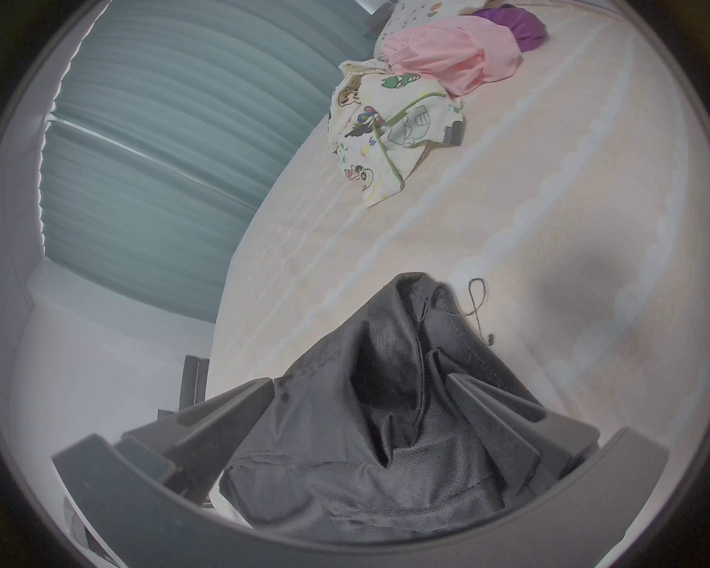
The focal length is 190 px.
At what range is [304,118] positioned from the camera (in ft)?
3.463

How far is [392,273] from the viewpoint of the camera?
0.506 ft

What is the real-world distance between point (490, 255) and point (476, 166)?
0.082 metres

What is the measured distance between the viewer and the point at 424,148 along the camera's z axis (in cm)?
16.2

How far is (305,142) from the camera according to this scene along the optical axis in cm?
83.8

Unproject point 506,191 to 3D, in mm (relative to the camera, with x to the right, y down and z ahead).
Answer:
(105, -64, 103)

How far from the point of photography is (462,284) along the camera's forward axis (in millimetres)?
111

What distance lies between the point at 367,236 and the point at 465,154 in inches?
4.83

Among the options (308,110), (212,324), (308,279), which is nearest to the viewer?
(308,279)

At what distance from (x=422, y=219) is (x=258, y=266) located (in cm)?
49.3

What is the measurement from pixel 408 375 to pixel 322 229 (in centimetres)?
23.1

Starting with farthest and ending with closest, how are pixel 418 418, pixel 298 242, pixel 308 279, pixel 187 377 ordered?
1. pixel 187 377
2. pixel 298 242
3. pixel 308 279
4. pixel 418 418

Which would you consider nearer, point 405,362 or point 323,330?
point 405,362

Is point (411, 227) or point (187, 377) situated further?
point (187, 377)

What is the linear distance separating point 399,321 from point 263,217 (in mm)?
855

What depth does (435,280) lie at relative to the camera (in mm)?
125

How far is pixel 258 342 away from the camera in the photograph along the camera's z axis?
0.322m

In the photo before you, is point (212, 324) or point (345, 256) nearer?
point (345, 256)

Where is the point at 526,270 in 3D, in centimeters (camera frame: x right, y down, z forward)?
(9.6, -0.8, 8.5)

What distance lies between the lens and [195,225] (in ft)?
4.369

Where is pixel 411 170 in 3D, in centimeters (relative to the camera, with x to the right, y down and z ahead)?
(5.8, -11.5, 17.3)

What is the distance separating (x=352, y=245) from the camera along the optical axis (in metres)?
0.208

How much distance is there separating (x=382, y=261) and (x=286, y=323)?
169 millimetres
